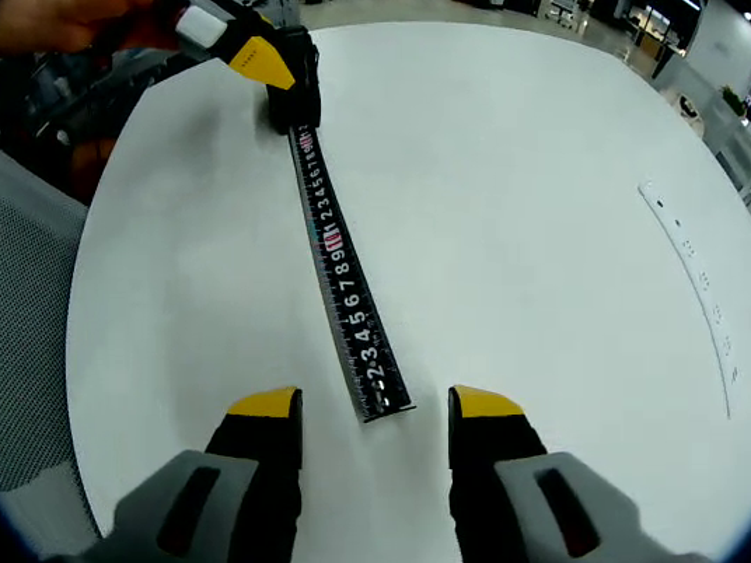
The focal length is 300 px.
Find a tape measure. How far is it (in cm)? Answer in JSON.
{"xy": [376, 381], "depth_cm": 13.2}
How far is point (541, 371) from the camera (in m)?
0.148
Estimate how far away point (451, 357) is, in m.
0.154
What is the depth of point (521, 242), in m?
0.191
